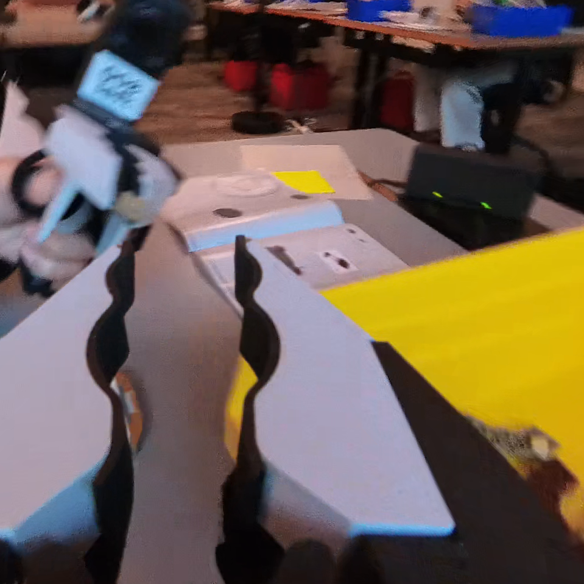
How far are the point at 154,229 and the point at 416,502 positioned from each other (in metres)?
0.463

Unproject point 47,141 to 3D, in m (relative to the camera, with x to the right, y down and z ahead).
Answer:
(-0.108, -0.067, 0.199)

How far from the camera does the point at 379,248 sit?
49.6 cm

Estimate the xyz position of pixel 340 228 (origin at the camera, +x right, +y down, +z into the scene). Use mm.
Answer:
(43, -67, 525)

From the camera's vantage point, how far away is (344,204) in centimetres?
59.0

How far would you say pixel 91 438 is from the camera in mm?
71

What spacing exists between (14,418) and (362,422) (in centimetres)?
5.6

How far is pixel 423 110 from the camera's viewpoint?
299.3 centimetres

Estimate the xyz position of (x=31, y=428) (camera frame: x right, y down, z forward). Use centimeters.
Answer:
(-4.1, 2.1, 7.0)

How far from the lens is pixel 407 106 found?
3.563 metres

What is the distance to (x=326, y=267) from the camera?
456 mm

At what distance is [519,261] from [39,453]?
277 mm

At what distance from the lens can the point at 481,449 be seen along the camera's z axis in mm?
82

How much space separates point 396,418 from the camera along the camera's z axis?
0.276 feet

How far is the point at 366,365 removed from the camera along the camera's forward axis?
0.094 m
